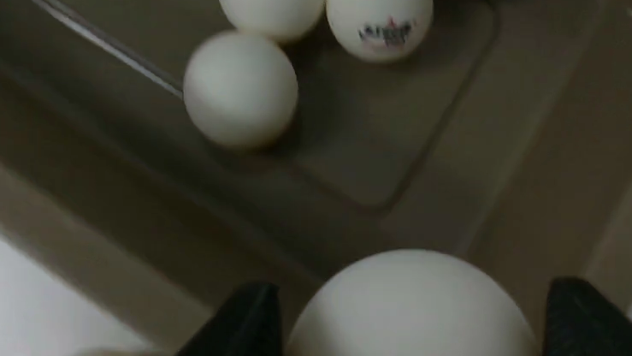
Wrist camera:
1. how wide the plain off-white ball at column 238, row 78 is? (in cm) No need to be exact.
Approx. 4 centimetres.
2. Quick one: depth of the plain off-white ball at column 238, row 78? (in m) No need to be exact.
Approx. 0.26 metres.
